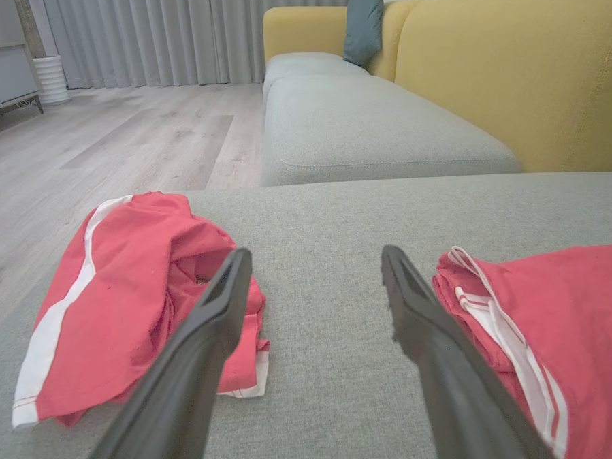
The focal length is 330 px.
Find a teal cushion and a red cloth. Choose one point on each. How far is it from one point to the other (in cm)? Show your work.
Teal cushion: at (367, 0), depth ≈ 171.9 cm
Red cloth: at (146, 253), depth ≈ 25.0 cm
Difference across the image ≈ 128.3 cm
Depth difference = 171.9 - 25.0 = 146.9 cm
Straight-line distance = sqrt(difference across the image^2 + depth difference^2) = sqrt(128.3^2 + 146.9^2) = 195.0 cm
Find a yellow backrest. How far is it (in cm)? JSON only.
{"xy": [576, 65], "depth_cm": 61.7}
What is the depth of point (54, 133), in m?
2.024
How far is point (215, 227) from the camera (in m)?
0.322
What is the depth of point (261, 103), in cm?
270.1
